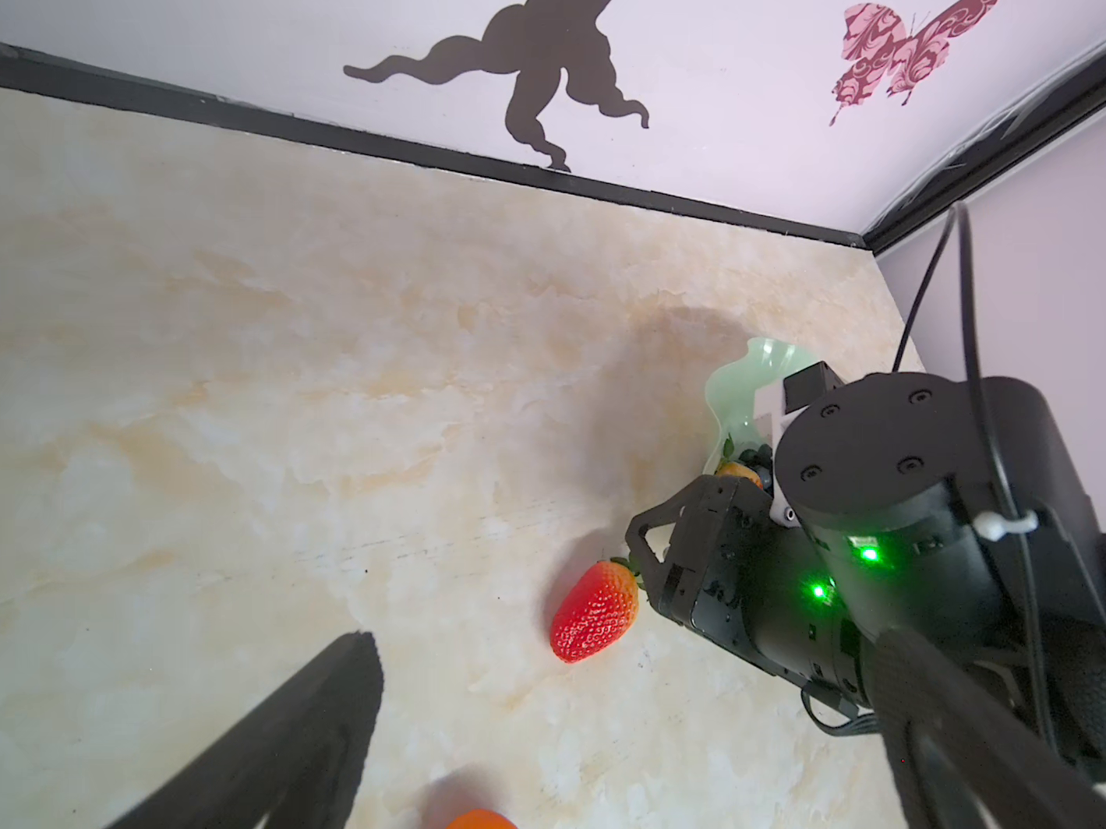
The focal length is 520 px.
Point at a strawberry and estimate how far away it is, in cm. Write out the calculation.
Position in the image: (600, 607)
Endpoints: (571, 590), (619, 637)
Apparent size = √((619 - 571)² + (637 - 590)²) = 67 px
Actual size ≈ 3.7 cm
Depth = focal length × actual size / apparent size = 520 × 3.7 / 67 = 28.7 cm
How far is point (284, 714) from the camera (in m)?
0.074
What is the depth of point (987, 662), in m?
0.147
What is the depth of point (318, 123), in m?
0.369
